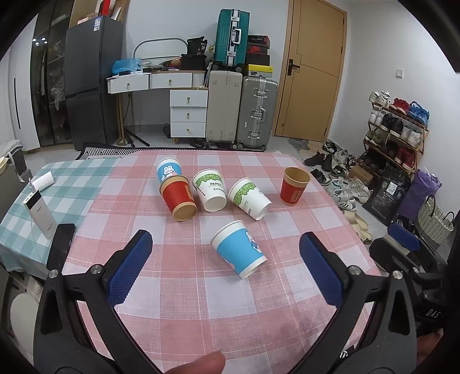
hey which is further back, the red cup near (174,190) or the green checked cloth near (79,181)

The green checked cloth, by depth.

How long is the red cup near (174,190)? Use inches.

It's 4.1 inches long.

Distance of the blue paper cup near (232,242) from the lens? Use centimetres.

Approximately 27.7 centimetres.

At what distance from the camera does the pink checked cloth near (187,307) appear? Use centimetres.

It's roughly 22.8 centimetres from the lens.

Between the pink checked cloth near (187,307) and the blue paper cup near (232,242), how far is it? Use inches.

Around 5.3 inches, point to point.

